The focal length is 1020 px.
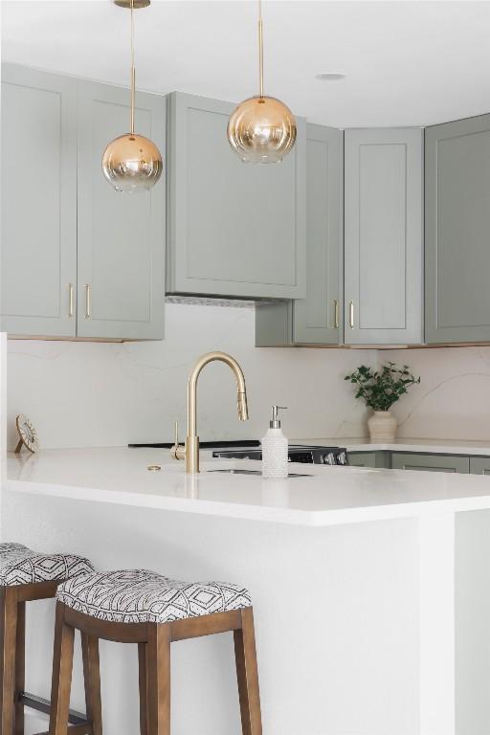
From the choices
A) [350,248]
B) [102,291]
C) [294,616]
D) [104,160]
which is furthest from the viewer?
[350,248]

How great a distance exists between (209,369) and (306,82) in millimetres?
1390

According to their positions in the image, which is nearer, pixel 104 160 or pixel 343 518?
pixel 343 518

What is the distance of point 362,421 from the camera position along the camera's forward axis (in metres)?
5.27

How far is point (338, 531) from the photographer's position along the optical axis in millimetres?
2314

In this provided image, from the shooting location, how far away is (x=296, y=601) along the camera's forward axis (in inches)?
95.0

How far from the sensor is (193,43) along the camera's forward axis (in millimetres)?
3514

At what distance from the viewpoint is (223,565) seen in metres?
2.59

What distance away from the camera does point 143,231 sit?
4051mm

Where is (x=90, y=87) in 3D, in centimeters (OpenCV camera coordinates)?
(-59, -107, 391)

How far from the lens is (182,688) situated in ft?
8.93

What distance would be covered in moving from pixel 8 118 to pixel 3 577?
5.76 feet

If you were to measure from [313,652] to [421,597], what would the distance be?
0.36 meters

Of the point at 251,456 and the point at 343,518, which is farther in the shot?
the point at 251,456

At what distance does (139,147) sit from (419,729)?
5.90 feet

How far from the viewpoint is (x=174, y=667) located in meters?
2.74

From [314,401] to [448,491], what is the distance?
109 inches

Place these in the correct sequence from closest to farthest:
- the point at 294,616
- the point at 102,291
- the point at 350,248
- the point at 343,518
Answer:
the point at 343,518 < the point at 294,616 < the point at 102,291 < the point at 350,248

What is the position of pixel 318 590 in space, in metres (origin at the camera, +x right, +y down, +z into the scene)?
(0.17, 0.51, 2.36)

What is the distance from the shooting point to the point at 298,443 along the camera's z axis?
470 centimetres

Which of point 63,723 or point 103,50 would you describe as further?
point 103,50

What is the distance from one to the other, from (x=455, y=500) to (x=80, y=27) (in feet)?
6.87

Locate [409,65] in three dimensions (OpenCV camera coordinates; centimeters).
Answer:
(60, -111, 375)
